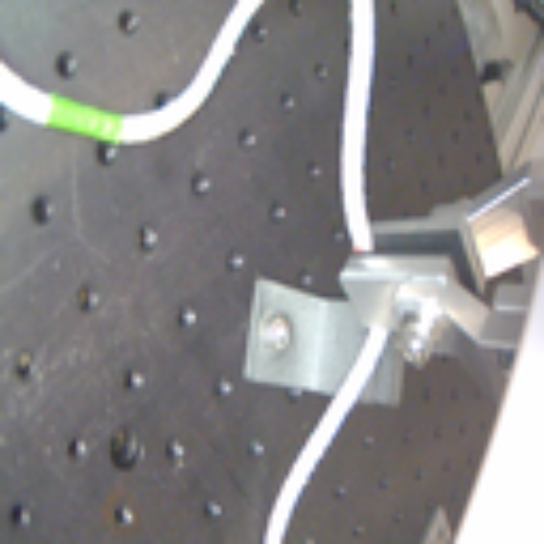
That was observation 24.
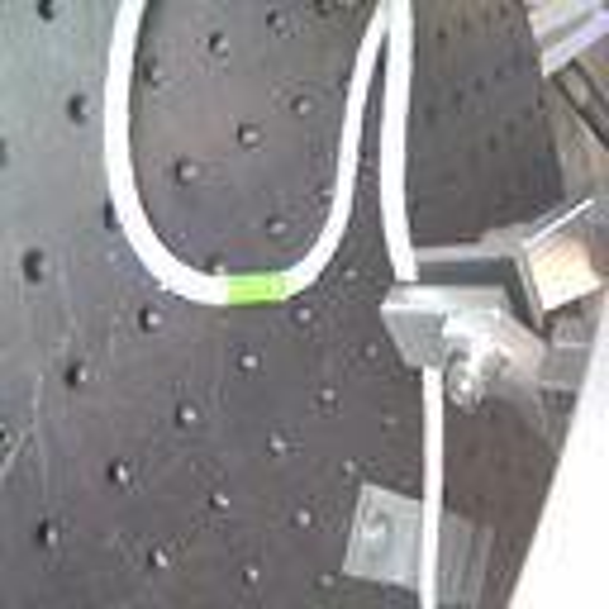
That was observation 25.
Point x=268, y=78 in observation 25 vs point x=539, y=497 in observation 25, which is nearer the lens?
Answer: point x=268, y=78 in observation 25
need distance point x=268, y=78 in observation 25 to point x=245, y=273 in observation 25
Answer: 51 mm
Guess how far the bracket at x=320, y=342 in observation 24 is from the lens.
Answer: 183 mm
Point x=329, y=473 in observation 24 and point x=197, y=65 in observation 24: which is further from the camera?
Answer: point x=329, y=473 in observation 24
